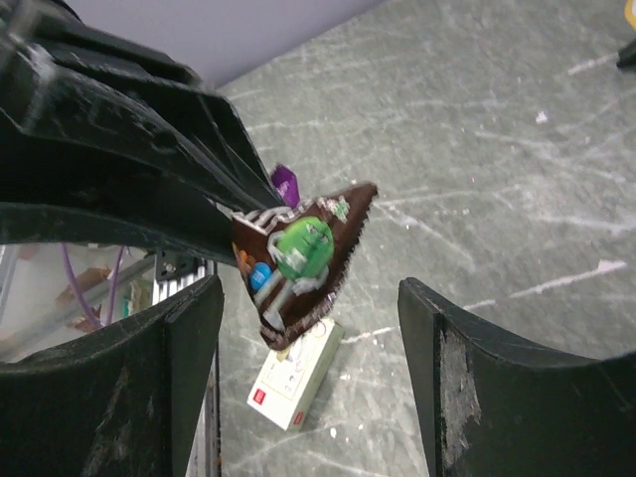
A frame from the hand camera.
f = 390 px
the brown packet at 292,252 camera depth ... 127 millimetres
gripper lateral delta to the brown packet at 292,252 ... left 8 millimetres
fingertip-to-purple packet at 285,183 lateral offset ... left 18 millimetres
